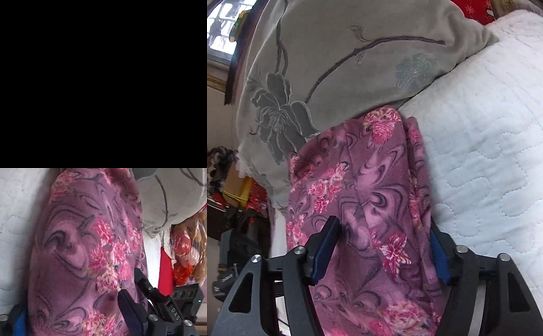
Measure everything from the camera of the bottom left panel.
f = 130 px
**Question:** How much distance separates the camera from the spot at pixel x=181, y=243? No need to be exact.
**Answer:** 28 in

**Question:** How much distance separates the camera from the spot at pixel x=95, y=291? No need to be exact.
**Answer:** 4 in

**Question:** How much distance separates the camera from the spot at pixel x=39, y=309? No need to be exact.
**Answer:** 3 in

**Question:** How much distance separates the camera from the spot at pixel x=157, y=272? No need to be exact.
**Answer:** 18 in

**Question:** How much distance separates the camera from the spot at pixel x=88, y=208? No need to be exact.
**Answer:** 4 in

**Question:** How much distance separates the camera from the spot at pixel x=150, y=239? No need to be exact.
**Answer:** 16 in

